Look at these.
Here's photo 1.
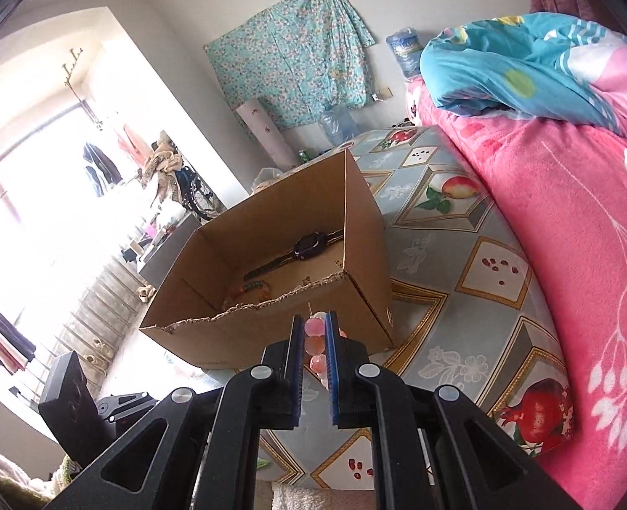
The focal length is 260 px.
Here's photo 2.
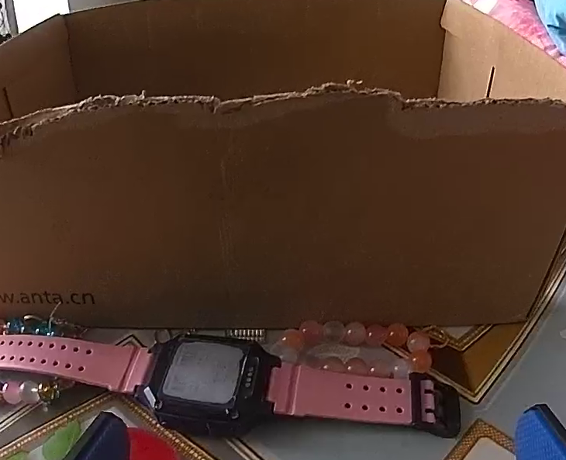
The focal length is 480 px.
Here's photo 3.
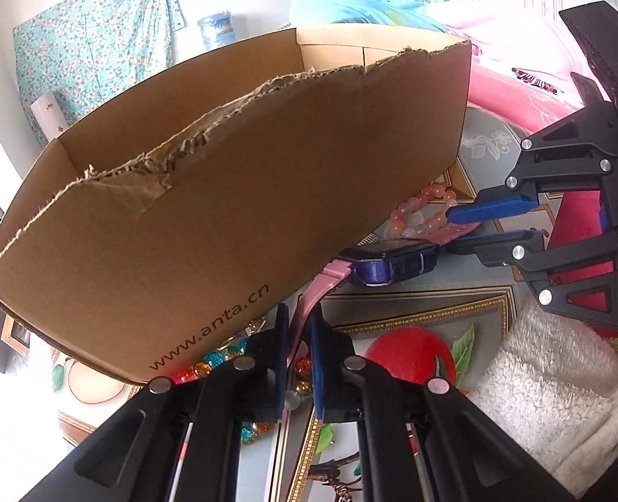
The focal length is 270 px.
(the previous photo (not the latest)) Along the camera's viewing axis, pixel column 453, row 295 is 0.197 m out.
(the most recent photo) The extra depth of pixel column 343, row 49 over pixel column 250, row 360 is 0.151 m.
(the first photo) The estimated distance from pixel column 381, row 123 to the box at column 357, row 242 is 2.171 m.
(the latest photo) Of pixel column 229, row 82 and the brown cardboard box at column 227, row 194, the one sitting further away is pixel column 229, row 82.
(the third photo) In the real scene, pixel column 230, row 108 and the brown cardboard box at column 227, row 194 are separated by 0.029 m, point to point.
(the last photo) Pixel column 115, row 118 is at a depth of 0.194 m.
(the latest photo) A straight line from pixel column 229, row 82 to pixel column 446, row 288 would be 0.291 m long.
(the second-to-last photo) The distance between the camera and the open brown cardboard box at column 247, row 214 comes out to 0.173 m.
